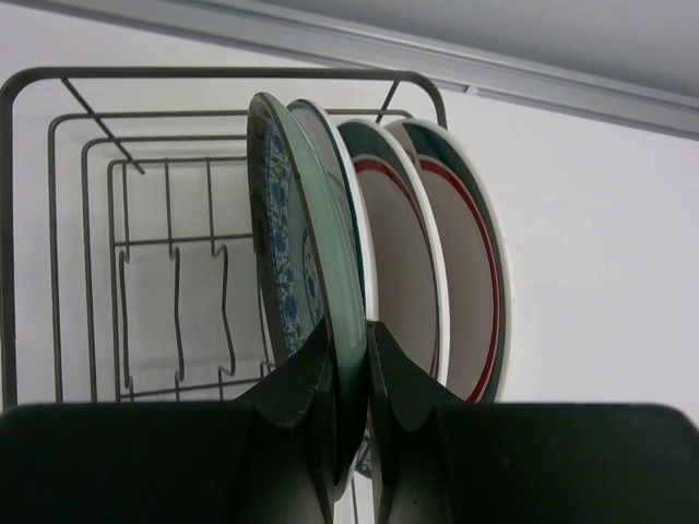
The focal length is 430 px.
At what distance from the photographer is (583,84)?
0.440m

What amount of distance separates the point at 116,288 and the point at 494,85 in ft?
1.252

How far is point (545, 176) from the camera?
1.341ft

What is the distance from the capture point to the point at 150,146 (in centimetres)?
34.1

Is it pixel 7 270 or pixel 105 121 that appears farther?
pixel 105 121

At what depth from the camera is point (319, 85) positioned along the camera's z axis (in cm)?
37.6

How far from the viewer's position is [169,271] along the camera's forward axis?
0.333m

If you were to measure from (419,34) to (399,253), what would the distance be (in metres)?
0.325

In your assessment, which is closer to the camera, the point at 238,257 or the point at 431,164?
the point at 431,164

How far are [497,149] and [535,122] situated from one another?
52mm

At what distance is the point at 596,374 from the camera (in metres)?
0.395

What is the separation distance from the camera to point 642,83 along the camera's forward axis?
1.549ft

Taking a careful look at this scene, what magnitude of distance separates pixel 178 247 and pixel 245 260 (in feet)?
0.171

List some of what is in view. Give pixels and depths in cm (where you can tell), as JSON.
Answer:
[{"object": "white plate", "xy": [341, 187]}, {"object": "dark wire dish rack", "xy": [64, 120]}, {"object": "teal patterned plate", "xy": [286, 250], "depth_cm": 21.0}]

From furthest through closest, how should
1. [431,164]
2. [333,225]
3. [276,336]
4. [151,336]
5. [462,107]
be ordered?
1. [462,107]
2. [151,336]
3. [276,336]
4. [431,164]
5. [333,225]

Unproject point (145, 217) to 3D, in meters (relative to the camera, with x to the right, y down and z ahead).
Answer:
(-0.166, -0.039, 0.334)

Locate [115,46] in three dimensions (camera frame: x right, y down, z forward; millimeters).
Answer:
(-197, -179, 345)

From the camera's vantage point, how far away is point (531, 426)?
33mm
